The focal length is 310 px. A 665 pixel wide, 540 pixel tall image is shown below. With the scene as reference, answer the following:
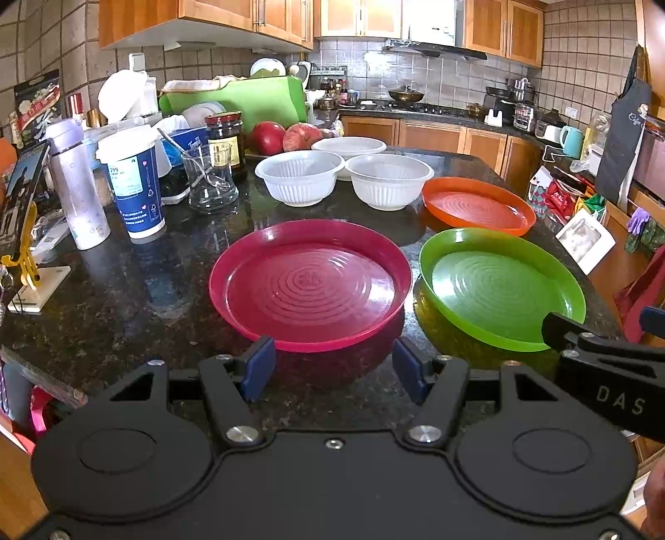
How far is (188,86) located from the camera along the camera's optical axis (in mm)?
621

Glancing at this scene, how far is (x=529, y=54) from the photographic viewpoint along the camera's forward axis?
1.888m

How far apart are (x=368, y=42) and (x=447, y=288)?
9.942 feet

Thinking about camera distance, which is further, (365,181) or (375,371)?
(365,181)

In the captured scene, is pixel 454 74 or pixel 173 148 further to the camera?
pixel 454 74

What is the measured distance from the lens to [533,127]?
6.609 feet

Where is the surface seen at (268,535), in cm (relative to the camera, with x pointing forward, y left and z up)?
(3.5, 1.1, -4.2)

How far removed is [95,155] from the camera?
0.390 meters

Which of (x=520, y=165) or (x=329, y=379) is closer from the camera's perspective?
(x=329, y=379)

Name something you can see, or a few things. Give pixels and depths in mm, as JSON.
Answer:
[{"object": "red plate", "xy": [309, 285], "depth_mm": 278}]

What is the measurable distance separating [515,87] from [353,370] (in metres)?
3.213

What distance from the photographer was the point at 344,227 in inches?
12.99

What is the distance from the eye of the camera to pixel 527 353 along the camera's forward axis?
210 millimetres

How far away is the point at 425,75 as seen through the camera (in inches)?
97.71

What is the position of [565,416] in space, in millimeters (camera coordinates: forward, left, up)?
(56, -57, -36)

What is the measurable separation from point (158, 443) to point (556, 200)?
2.345 m

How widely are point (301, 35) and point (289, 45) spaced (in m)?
0.159

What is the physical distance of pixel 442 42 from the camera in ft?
6.637
